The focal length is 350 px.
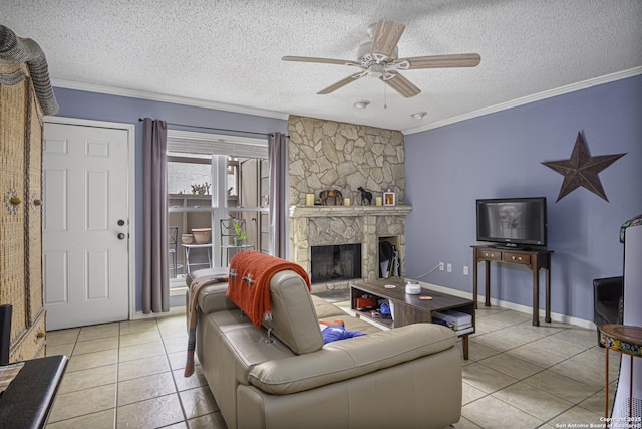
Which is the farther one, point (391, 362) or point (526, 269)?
point (526, 269)

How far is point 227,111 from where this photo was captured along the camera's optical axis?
170 inches

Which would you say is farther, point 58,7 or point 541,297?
point 541,297

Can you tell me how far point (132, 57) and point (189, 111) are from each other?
3.81 feet

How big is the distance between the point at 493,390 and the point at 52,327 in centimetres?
399

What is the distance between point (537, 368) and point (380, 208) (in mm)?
3092

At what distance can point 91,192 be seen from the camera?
360cm

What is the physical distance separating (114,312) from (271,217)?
2041mm

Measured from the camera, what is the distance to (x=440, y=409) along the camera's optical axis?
161 centimetres

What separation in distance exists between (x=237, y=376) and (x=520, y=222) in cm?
354

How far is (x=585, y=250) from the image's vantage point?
139 inches

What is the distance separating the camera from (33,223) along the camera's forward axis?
1924mm

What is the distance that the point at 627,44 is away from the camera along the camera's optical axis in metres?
2.72

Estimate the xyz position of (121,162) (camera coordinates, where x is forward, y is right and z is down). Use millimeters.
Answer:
(3730, -2150, -563)

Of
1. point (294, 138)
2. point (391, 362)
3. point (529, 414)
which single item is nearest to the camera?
point (391, 362)

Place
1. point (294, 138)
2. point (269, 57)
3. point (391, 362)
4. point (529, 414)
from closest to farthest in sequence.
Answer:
point (391, 362) < point (529, 414) < point (269, 57) < point (294, 138)

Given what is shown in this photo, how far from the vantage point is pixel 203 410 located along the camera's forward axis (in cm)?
208

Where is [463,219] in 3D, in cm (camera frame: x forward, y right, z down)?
(479, 198, 7)

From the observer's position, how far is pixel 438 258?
514cm

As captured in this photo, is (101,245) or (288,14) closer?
(288,14)

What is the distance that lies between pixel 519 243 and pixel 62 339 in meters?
4.74

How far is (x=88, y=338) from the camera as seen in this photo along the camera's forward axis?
327 centimetres

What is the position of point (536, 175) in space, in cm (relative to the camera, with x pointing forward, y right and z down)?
(395, 246, -45)
